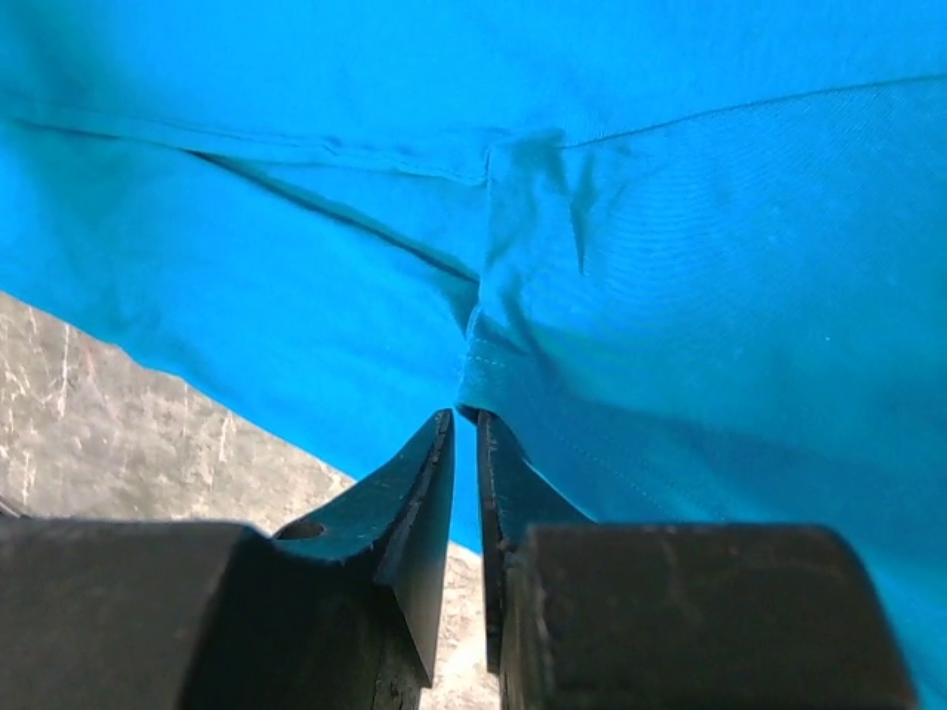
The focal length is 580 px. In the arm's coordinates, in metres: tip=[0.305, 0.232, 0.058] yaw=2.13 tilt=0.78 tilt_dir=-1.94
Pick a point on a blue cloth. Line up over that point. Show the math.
Blue cloth: at (642, 228)
Where the gripper would land: (490, 408)
Gap right in the picture ≈ 0.032 m
Gap up in the picture ≈ 0.048 m
Picture right, in the arm's axes = (cos(yaw), sin(yaw)) = (cos(2.13), sin(2.13)) = (-0.531, 0.848)
Picture up, in the arm's axes = (-sin(yaw), cos(yaw)) = (-0.848, -0.531)
Move = gap right · picture right + gap up · picture up = 0.032 · (-0.531, 0.848) + 0.048 · (-0.848, -0.531) = (-0.058, 0.002) m
Target = tip + move = (0.305, 0.232) + (-0.058, 0.002) = (0.247, 0.234) m
Length of the move = √((-0.058)² + 0.002²) = 0.058 m
Already lined up (within 0.02 m)? 0.058 ≥ 0.02, so no
